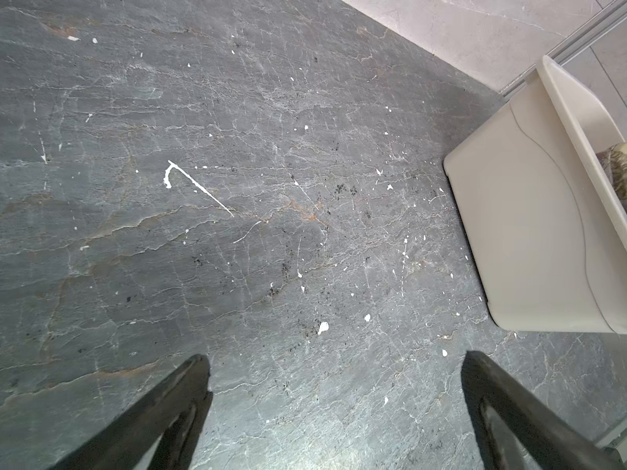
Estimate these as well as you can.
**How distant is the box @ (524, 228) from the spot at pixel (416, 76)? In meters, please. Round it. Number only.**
0.34

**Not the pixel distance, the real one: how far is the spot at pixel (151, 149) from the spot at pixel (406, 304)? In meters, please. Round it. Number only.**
0.29

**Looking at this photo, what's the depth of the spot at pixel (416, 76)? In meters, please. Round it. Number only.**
0.48

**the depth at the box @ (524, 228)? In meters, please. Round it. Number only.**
0.30

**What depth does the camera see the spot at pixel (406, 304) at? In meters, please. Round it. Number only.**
0.30

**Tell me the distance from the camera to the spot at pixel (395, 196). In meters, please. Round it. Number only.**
0.35

